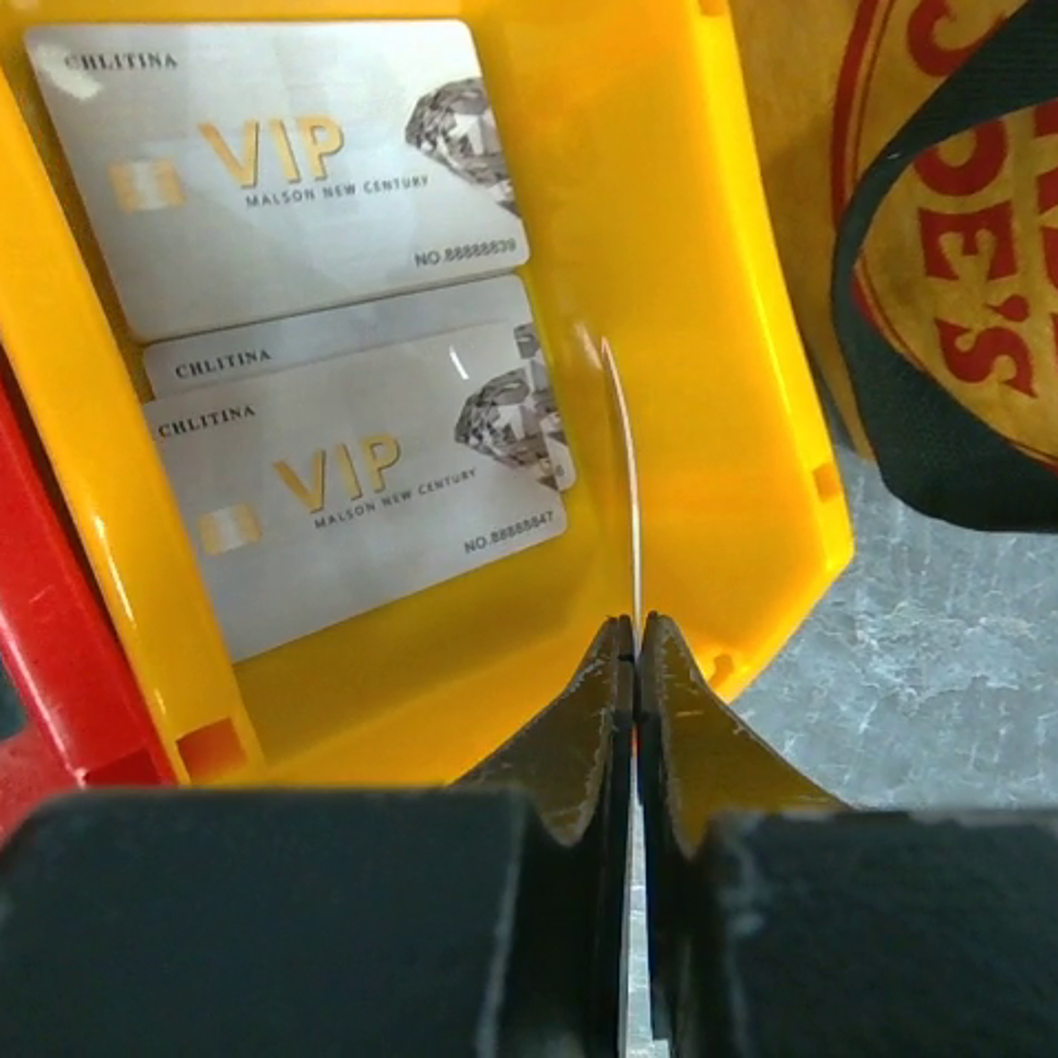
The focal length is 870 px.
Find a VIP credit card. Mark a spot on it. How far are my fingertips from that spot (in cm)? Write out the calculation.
Where the fingertips would meet: pixel (638, 646), depth ≈ 14.9 cm
VIP credit card: pixel (272, 170), depth ≈ 17.1 cm
Ahead = object depth - fingertip depth = 17.1 - 14.9 = 2.2 cm
Right of the fingertips ≈ -7.3 cm
Down from the fingertips ≈ -9.2 cm
Straight-line distance = sqrt(ahead^2 + right^2 + down^2) = sqrt(2.2^2 + (-7.3)^2 + (-9.2)^2) = 11.9 cm
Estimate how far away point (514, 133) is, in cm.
19.4
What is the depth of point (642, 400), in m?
0.191
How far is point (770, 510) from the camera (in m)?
0.171
